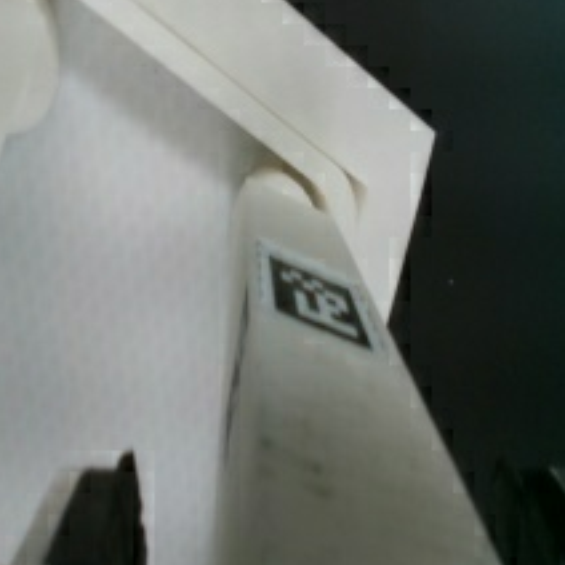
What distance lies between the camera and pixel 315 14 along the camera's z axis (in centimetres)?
17.1

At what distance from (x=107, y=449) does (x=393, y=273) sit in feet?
0.407

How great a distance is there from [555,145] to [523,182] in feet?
0.058

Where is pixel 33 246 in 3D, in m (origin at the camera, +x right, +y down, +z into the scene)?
(-0.097, -0.008, 0.166)

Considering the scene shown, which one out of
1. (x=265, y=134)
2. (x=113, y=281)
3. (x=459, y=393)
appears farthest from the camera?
(x=459, y=393)

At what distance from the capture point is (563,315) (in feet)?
0.663

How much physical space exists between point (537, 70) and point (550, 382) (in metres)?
0.085

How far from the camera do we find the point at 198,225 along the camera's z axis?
17.3 centimetres

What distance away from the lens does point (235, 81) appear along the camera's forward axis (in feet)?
0.472

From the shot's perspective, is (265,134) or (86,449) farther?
(86,449)

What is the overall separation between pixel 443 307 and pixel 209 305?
0.106 m

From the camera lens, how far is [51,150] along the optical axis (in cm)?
16.2

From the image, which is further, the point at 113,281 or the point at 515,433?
the point at 515,433

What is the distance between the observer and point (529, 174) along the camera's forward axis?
0.628 ft

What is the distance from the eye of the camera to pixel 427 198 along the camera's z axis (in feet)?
0.612

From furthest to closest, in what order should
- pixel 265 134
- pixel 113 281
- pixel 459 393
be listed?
pixel 459 393, pixel 113 281, pixel 265 134

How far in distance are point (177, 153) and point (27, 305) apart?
0.068m

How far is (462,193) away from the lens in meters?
0.188

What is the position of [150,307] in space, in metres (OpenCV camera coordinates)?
(-0.054, 0.006, 0.174)

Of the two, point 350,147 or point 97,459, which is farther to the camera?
point 97,459

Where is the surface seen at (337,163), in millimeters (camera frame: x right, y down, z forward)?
(20, -24, 152)

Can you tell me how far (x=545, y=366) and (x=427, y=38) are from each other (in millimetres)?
108

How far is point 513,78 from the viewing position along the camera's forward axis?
0.185 metres
